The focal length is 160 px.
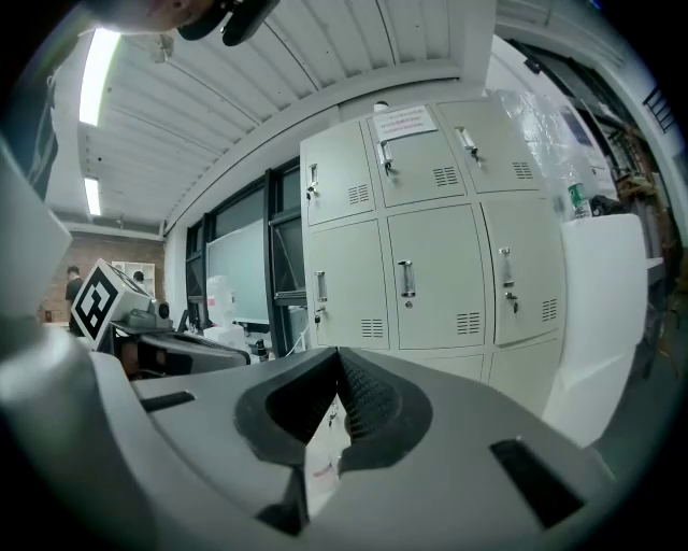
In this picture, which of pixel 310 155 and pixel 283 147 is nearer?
pixel 310 155

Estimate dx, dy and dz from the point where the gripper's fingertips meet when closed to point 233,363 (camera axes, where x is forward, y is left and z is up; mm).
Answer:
(16, 93, -35)

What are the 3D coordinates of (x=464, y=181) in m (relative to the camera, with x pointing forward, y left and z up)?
(0.396, -0.387, 0.274)

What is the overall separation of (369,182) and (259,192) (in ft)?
6.652

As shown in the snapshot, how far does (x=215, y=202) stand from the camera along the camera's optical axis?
2167 millimetres

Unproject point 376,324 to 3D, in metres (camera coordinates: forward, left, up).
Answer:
(0.497, -0.115, -0.178)

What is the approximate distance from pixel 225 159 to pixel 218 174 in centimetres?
23.2

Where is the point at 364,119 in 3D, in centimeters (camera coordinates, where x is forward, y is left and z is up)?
(52.7, -9.9, 61.7)

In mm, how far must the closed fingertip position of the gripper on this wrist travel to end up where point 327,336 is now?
497

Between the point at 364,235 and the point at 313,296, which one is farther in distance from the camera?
the point at 313,296

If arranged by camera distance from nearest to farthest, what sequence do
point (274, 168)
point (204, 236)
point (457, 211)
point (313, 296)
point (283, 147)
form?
point (457, 211)
point (313, 296)
point (283, 147)
point (274, 168)
point (204, 236)

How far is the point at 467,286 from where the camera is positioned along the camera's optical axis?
15.59 inches

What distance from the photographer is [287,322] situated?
171.8 centimetres

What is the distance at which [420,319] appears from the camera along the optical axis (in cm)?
44.6

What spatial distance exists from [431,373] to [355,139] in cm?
74.1

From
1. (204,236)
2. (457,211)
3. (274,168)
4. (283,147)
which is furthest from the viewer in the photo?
(204,236)

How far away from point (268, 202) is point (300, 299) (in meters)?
1.146

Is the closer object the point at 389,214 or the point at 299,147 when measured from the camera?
the point at 389,214

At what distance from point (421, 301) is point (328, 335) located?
0.340 m

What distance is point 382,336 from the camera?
489 millimetres

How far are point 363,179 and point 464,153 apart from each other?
14.32 inches

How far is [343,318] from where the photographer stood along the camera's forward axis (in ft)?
1.778

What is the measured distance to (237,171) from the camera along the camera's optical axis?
5.437 ft

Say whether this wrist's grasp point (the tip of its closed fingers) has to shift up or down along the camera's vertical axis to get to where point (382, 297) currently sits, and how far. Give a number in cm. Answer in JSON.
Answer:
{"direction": "down", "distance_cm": 3.7}

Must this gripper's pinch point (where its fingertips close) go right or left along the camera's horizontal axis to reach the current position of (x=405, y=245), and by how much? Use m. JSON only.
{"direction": "right", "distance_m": 0.204}

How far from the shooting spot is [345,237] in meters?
0.549

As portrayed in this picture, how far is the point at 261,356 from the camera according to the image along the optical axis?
1.525 m
